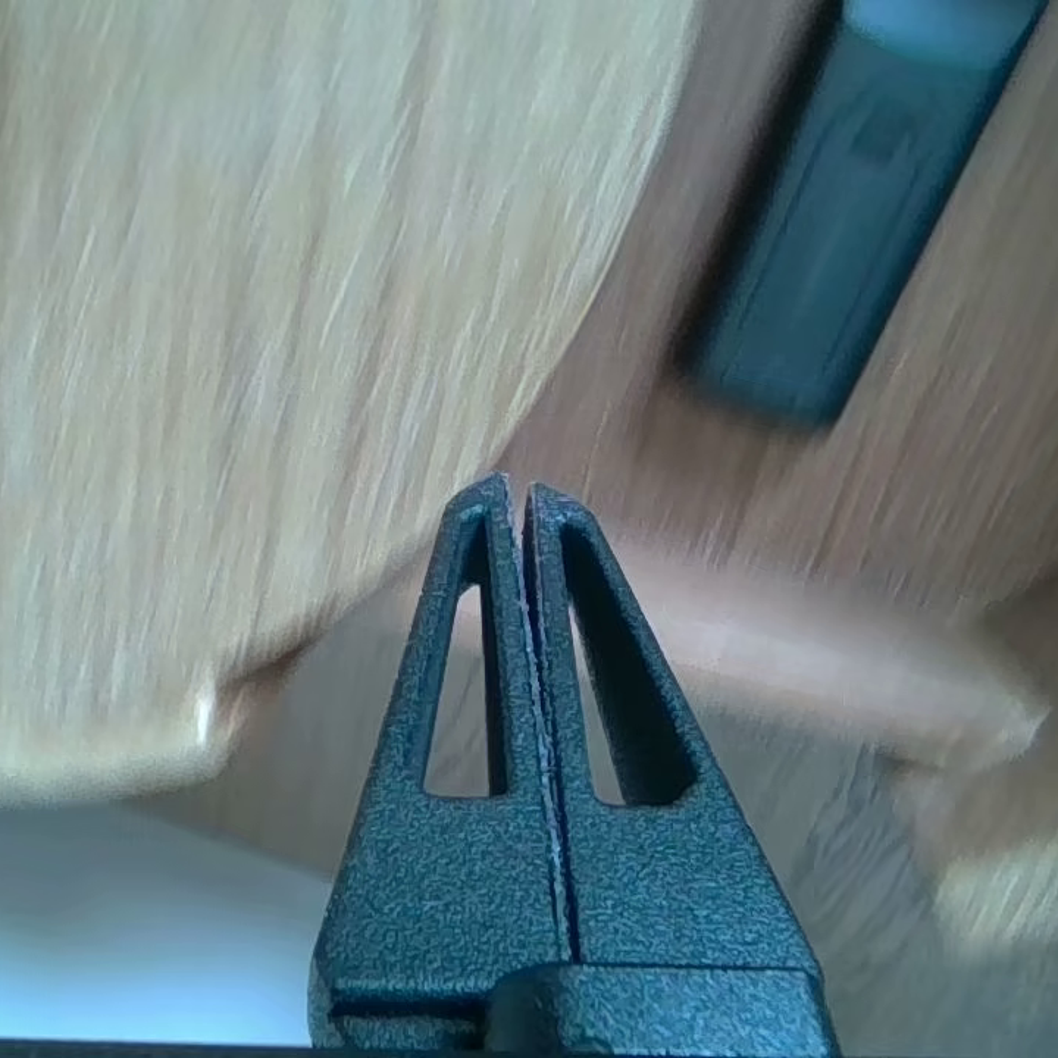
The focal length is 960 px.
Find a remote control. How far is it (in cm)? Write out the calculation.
Position in the image: (841, 249)
Opposite edges: (774, 147), (932, 227)
Size in the image = √((932 − 774)² + (227 − 147)²) = 177 px
Real size ≈ 4.4 cm
Distance from the camera = focal length × real size ÷ size in the image = 960 × 4.4 ÷ 177 = 23.9 cm
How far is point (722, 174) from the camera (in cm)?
25.9
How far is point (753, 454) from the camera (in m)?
0.284
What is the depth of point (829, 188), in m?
0.237
